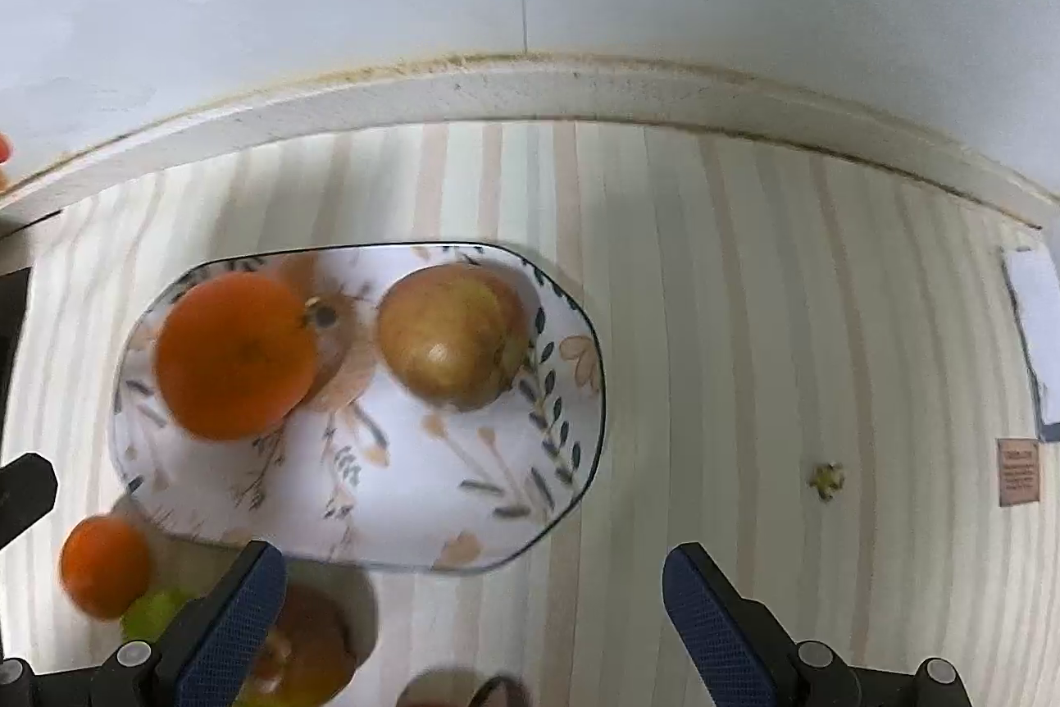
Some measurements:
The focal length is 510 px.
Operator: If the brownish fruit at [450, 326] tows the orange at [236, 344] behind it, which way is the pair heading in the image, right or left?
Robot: right
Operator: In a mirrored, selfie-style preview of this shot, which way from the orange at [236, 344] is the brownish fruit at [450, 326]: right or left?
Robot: left
